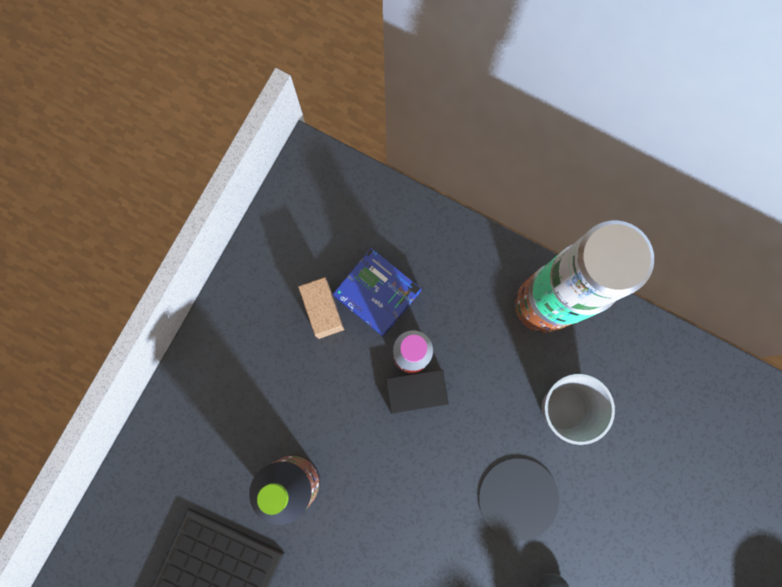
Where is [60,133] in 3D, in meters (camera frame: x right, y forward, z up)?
(-0.838, 2.035, 0.406)

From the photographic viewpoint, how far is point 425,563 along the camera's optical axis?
3.233 feet

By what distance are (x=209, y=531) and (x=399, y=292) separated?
372 millimetres

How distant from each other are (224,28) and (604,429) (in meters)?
1.57

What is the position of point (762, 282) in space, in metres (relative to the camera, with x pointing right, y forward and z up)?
(0.691, 1.490, 0.020)

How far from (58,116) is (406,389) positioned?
1.48 meters

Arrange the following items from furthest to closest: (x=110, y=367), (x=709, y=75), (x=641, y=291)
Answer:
(x=641, y=291)
(x=709, y=75)
(x=110, y=367)

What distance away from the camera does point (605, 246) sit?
690 mm

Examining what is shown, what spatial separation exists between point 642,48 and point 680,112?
138 mm

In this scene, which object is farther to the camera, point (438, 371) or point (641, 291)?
point (641, 291)

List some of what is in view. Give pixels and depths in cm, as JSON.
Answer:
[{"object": "can", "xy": [603, 266], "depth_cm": 68.8}, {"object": "bottle", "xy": [412, 351], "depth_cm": 89.7}]

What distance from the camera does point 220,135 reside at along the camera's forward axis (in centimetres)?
203.3

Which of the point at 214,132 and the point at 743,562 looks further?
the point at 214,132

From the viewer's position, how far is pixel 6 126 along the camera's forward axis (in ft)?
6.68

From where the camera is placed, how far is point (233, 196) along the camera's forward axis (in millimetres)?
969

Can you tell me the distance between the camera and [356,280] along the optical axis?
1.01 metres

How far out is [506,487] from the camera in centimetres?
99.4

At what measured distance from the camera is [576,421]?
1004mm
